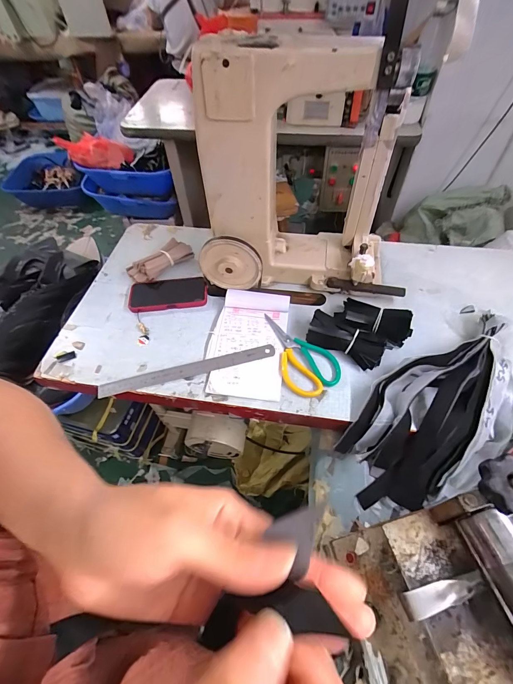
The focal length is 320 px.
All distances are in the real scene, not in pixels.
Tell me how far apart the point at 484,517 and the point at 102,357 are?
61.9cm

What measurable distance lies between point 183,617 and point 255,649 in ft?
0.24

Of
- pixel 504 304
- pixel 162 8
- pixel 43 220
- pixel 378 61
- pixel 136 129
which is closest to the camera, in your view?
pixel 378 61

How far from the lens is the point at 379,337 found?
612 mm

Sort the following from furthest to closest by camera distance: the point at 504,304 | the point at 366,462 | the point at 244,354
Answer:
the point at 504,304 → the point at 244,354 → the point at 366,462

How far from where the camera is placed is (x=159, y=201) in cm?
168.9

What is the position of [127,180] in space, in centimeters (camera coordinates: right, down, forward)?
(-66.1, -82.2, 164.4)

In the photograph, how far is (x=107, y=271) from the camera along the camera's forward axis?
2.515 ft

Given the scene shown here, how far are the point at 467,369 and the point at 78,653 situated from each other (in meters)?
0.62

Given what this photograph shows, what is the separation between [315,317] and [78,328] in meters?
0.49

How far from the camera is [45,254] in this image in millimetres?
1146

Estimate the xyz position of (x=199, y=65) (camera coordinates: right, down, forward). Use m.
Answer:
(-0.077, -0.375, 0.437)

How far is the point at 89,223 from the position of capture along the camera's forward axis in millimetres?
2249

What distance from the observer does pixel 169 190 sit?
162.6cm

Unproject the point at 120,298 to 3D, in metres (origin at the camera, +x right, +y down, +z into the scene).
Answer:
(-0.304, -0.097, 0.719)

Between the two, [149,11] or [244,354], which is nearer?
[244,354]

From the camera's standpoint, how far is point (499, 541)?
284 mm

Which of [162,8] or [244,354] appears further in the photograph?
[162,8]

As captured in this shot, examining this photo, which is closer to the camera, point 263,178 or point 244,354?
point 263,178

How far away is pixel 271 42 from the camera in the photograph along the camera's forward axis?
43.0 cm

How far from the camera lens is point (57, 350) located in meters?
0.64

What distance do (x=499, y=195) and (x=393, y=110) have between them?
1.01m

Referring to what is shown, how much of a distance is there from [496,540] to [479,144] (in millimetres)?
1589
